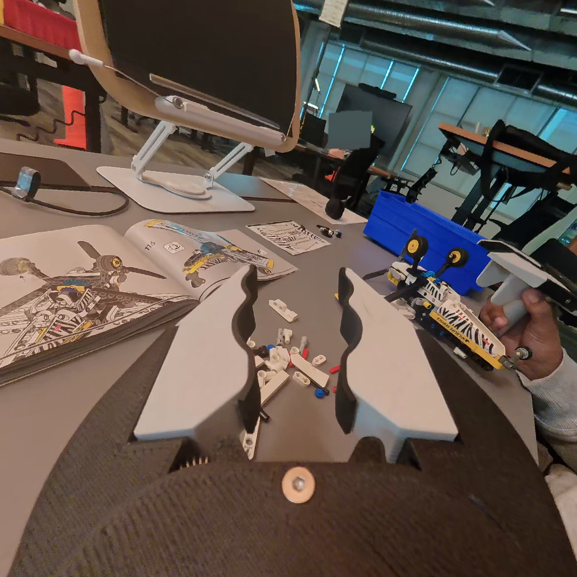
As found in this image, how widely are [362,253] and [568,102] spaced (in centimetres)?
642.4

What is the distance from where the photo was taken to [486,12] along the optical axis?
3.563 meters

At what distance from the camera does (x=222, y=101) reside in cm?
38.3

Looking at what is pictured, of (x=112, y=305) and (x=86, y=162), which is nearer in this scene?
(x=112, y=305)

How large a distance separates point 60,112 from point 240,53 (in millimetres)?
3943

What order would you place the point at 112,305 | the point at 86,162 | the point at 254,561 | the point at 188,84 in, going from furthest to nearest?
the point at 86,162 > the point at 188,84 > the point at 112,305 > the point at 254,561

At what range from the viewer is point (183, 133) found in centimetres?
479.9

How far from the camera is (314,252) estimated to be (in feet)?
1.579

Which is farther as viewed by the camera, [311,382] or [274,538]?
[311,382]

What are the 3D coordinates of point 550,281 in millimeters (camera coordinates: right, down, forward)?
(283, -7, 281)

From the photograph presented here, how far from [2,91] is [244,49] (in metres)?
1.807

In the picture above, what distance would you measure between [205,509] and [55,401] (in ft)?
0.542

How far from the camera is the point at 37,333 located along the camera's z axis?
0.583ft

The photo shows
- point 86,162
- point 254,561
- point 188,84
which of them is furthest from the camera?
point 86,162

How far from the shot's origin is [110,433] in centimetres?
6.3

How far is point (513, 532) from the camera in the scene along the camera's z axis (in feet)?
0.144

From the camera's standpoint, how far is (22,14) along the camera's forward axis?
3.618ft

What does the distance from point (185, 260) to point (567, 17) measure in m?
5.181

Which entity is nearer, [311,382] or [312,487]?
[312,487]

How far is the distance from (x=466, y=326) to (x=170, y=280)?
324 millimetres

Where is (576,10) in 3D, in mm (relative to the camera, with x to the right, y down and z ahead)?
(3136, -3006, 2913)

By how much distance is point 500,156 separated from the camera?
1456 mm

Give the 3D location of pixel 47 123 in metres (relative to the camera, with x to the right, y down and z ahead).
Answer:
(-2.223, -1.534, 2.765)
